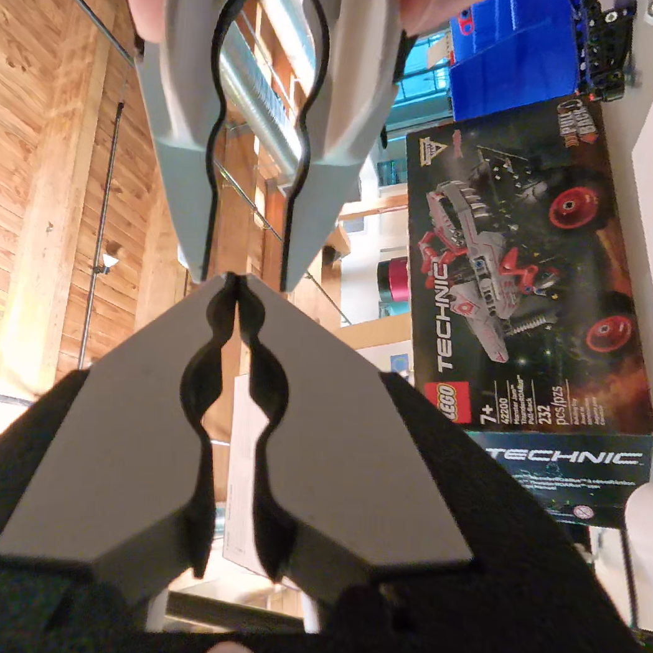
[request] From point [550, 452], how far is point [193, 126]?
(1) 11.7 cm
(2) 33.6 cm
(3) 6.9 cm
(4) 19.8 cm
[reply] 2
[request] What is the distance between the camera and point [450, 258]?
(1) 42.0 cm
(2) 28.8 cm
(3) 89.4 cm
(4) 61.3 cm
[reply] 1
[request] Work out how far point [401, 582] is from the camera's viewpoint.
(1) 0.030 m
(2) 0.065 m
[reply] 2
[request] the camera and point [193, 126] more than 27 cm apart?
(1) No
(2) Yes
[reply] 1
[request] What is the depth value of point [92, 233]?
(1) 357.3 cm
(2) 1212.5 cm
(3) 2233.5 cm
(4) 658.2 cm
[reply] 1
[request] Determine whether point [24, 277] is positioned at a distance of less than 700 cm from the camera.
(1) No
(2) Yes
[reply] 2
